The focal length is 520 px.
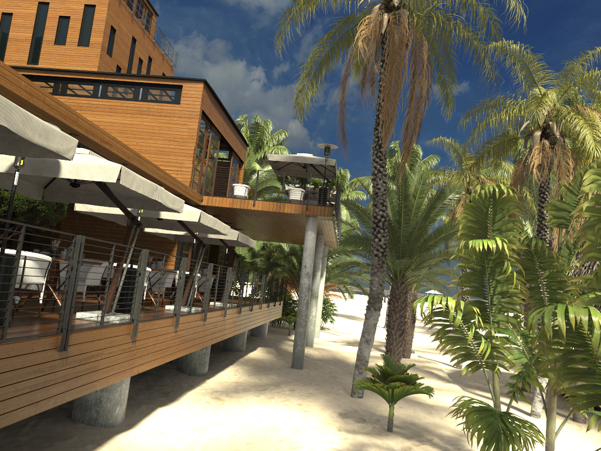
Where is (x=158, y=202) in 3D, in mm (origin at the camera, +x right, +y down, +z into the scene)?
(-2278, -213, 8365)

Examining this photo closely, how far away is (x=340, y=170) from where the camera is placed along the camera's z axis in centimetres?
5650

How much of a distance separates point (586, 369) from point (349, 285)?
27.0m

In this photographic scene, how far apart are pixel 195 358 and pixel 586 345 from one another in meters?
10.8

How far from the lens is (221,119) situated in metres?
19.8

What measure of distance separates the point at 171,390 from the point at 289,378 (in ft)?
13.4

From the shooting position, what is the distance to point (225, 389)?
12123 mm

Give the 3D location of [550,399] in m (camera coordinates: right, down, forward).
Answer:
(3.38, 2.48, 7.04)

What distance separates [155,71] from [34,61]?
8184mm

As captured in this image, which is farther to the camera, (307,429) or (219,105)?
(219,105)

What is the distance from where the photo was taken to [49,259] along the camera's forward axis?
644 centimetres

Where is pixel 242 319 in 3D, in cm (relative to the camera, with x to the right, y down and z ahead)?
(-161, 285, 1433)

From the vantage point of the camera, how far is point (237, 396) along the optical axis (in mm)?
11282

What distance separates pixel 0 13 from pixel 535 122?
27.4 m

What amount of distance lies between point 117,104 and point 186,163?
3170 millimetres

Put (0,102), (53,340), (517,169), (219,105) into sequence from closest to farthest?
(0,102), (53,340), (517,169), (219,105)

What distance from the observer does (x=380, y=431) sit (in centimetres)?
955

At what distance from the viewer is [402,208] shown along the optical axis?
14210 mm

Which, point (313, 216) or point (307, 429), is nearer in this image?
point (307, 429)

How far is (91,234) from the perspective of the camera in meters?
16.7

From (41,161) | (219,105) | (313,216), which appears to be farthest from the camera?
(219,105)

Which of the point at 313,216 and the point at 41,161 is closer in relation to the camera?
the point at 41,161

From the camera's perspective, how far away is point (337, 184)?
684 inches
